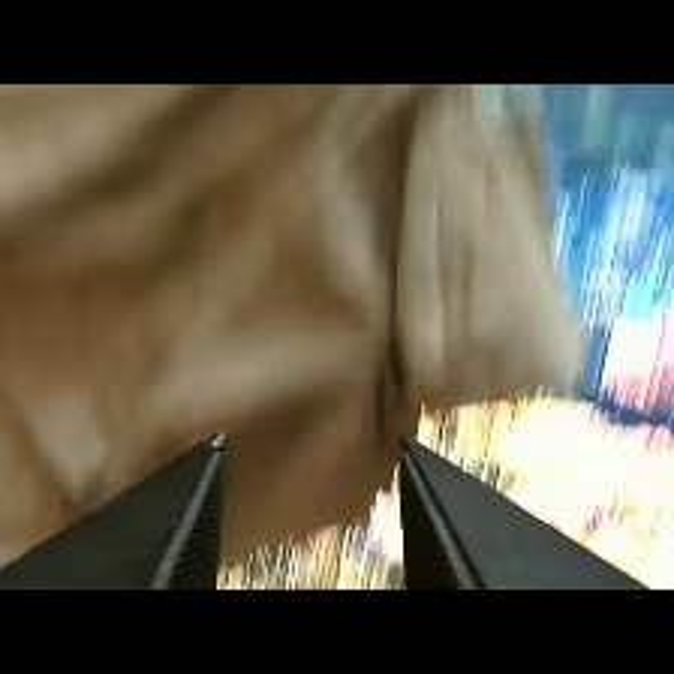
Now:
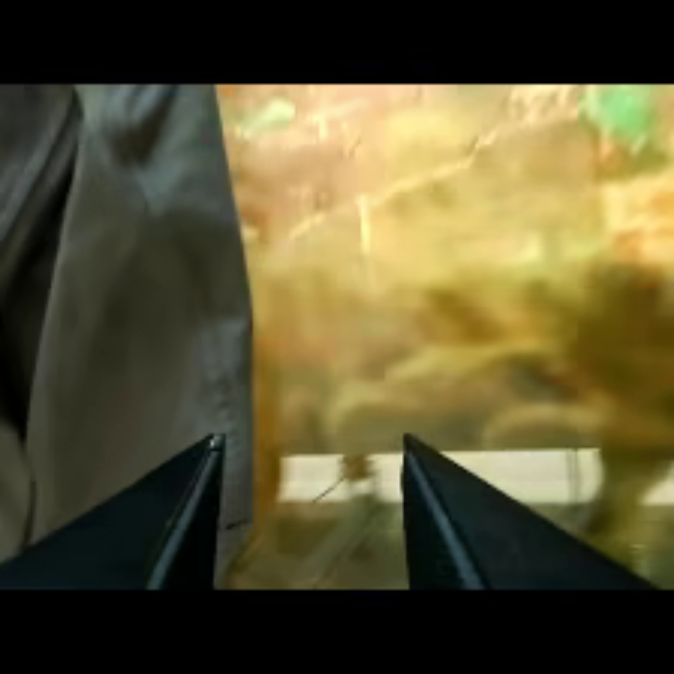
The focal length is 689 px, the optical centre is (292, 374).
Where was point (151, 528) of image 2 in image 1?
on the gripper
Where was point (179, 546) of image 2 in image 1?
on the gripper
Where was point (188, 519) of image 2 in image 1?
on the gripper
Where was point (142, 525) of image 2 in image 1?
on the gripper
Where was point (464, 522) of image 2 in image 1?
on the gripper
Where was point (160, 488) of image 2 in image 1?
on the gripper
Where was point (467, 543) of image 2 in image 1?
on the gripper
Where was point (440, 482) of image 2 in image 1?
on the gripper
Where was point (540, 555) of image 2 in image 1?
on the gripper
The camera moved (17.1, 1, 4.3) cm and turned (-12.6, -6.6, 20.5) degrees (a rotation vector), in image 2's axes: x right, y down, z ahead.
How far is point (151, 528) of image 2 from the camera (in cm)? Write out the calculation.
Match in image 1: it moves with the camera, so can't triangulate
Estimated depth ~ 11.5 cm
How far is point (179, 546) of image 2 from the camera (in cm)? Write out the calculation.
Match in image 1: it moves with the camera, so can't triangulate
Estimated depth ~ 12.7 cm
